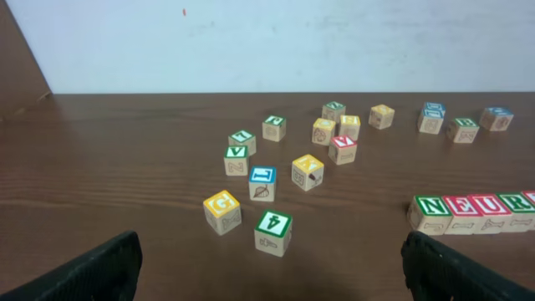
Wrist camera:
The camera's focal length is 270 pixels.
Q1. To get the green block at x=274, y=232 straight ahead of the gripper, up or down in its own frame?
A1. Down.

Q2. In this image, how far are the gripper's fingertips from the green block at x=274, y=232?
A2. Roughly 171mm.

